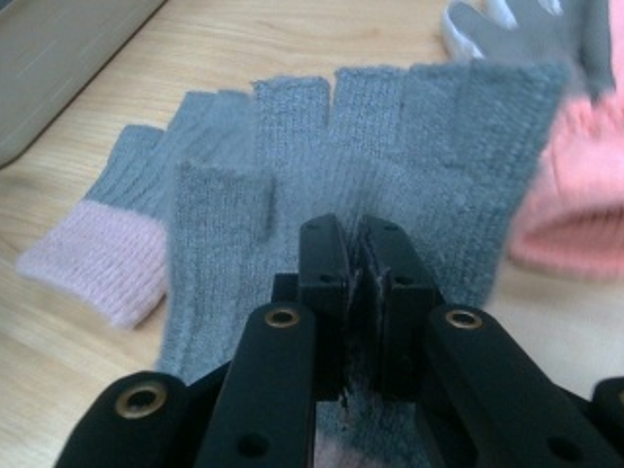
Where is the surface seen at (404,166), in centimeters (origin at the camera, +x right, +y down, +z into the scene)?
(2.6, -1.9, 11.7)

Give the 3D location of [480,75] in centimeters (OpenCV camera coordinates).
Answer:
(4.1, -3.9, 10.4)

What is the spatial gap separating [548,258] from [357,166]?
0.328ft

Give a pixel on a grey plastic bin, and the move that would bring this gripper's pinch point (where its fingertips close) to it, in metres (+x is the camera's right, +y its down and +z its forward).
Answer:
[10, 59], offset (-0.197, -0.117, 0.150)

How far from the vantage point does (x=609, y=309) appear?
0.17 meters

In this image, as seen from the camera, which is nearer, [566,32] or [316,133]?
[316,133]

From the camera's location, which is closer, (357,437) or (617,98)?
(357,437)

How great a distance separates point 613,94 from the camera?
0.18 metres

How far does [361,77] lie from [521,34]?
0.479 ft

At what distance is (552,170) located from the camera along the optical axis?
16.5 cm

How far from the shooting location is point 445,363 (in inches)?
2.52

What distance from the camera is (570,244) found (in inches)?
6.54

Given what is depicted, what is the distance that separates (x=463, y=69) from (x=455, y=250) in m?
0.05

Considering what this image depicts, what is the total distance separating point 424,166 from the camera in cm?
11.5

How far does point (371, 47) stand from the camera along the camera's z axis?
28.7 centimetres

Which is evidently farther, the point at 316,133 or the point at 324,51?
the point at 324,51

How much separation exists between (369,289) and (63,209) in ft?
0.77

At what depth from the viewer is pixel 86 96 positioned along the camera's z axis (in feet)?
1.03
